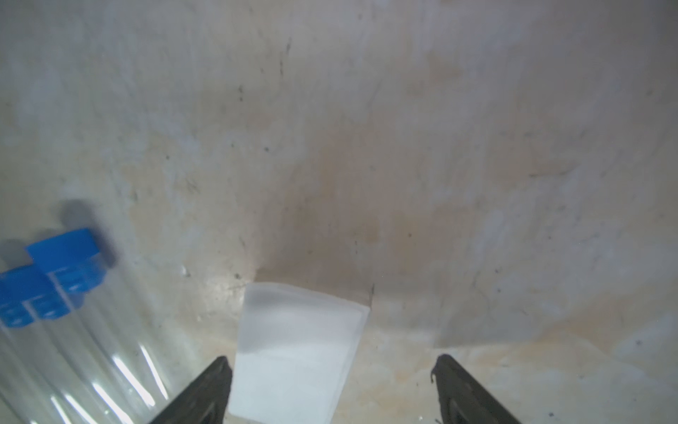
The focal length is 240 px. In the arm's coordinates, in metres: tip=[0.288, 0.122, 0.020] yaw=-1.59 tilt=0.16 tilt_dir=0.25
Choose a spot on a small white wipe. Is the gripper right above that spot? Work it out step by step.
Small white wipe: at (297, 341)
Going straight down, the gripper lands at: (337, 342)
Gap right in the picture ~ -0.018 m
Gap up in the picture ~ 0.000 m
Picture right, in the arm's axes = (cos(yaw), sin(yaw)) = (cos(-1.59), sin(-1.59)) = (-0.019, -1.000)
Picture up, in the arm's axes = (-sin(yaw), cos(yaw)) = (1.000, -0.019)
Move = gap right * picture right + gap up * picture up = -0.018 * (-0.019, -1.000) + 0.000 * (1.000, -0.019) = (0.000, 0.018) m
Target = tip + move = (0.288, 0.122) + (0.000, 0.018) = (0.288, 0.140) m
Length of the move = sqrt(0.000**2 + 0.018**2) = 0.018 m
Lined up (within 0.02 m)? 0.018 < 0.02, so yes
